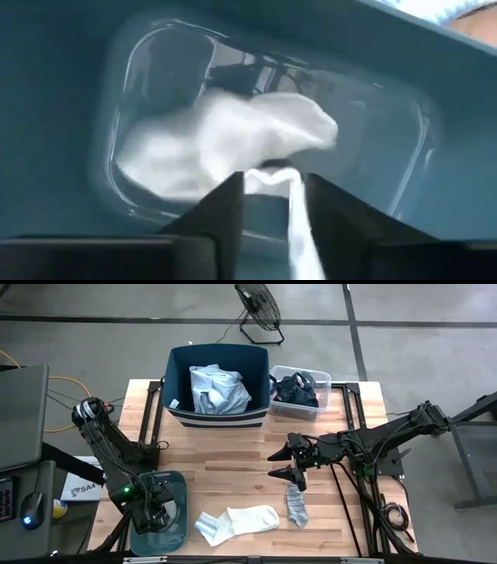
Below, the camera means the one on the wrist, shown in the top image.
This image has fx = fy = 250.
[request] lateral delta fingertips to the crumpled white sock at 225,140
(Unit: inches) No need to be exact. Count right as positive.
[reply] -1
